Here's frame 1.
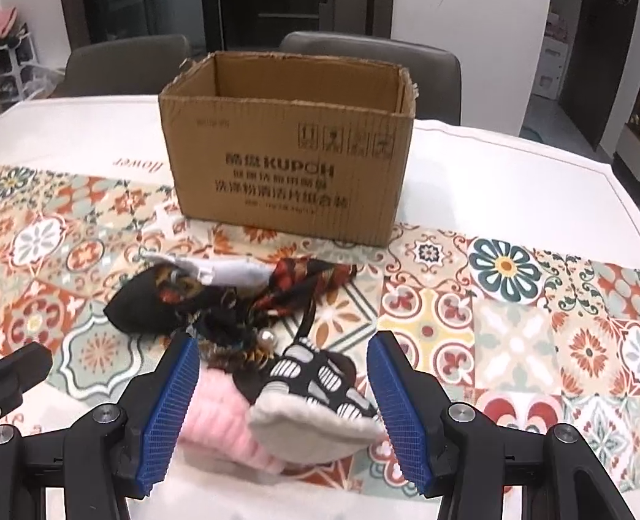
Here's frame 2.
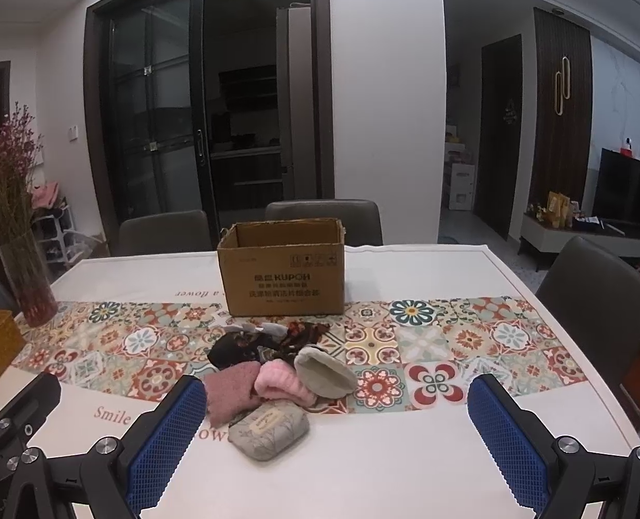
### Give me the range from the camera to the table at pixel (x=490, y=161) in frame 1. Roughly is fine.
Roughly 0.53 m.

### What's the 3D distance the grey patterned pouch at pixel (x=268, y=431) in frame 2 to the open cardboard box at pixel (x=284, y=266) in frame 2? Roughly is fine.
Roughly 0.29 m.

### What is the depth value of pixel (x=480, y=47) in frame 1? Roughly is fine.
Roughly 1.15 m.

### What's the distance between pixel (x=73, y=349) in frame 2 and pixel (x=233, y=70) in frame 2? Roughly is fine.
Roughly 3.62 m.

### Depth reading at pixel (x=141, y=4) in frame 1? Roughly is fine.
Roughly 1.31 m.

